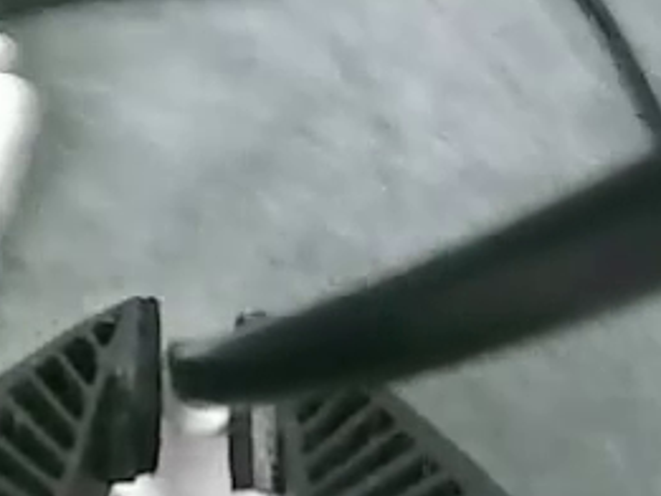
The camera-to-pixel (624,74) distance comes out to 0.249 m.
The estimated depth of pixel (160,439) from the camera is 0.124 m.
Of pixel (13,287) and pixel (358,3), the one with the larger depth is pixel (358,3).
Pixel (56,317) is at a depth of 0.205 m.
